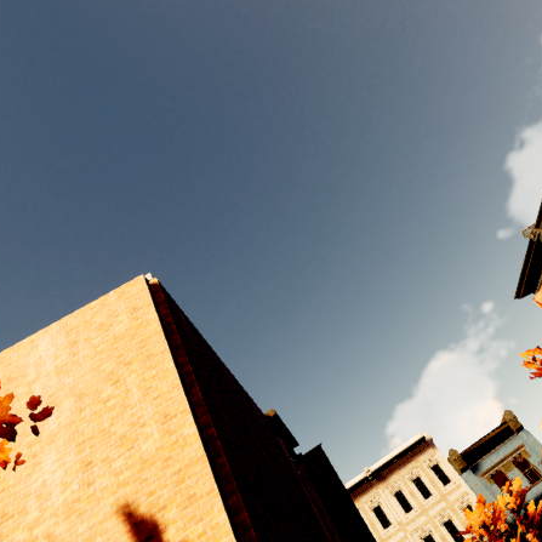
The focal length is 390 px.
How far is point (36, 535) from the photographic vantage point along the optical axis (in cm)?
478

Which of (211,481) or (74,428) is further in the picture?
(74,428)

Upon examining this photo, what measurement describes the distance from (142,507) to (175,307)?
151 inches

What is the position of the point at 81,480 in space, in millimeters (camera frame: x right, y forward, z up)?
(-2425, 5082, -2719)

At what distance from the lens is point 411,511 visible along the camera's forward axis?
2507 centimetres

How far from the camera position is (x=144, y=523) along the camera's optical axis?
14.7 feet

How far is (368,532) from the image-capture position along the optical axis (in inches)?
390

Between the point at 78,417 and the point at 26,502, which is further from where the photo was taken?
the point at 78,417

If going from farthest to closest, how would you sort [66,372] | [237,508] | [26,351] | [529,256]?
1. [529,256]
2. [26,351]
3. [66,372]
4. [237,508]

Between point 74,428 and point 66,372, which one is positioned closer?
point 74,428

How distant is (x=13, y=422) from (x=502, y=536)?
1169 inches

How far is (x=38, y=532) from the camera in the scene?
15.7 ft

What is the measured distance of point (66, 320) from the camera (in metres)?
7.31

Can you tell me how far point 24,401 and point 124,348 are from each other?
170 cm

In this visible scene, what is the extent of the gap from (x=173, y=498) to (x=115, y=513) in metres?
0.75

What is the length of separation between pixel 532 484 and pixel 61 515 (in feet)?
95.8

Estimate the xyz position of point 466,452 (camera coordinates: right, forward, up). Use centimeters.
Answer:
(1341, 2554, -1251)

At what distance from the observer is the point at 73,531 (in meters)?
4.67

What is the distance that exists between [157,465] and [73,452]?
136cm

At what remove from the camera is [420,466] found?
26554 mm

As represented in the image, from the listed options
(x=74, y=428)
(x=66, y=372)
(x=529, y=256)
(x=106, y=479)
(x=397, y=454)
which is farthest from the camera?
(x=397, y=454)

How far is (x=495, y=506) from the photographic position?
20.9 metres

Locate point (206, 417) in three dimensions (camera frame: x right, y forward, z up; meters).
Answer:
(-0.88, 5.38, -2.05)
